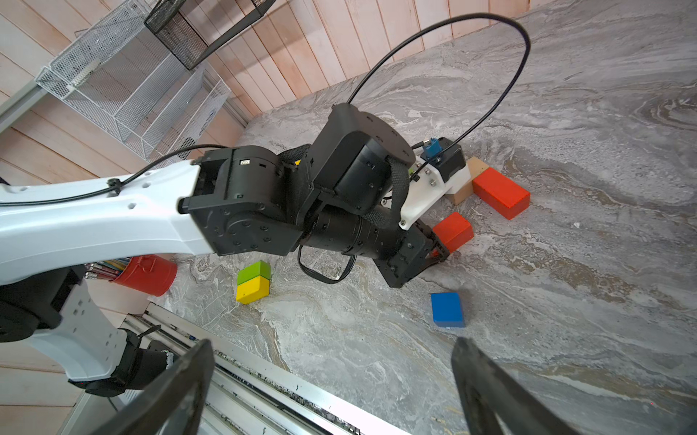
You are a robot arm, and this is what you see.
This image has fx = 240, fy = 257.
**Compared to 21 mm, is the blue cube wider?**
yes

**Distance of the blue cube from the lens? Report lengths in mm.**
277 mm

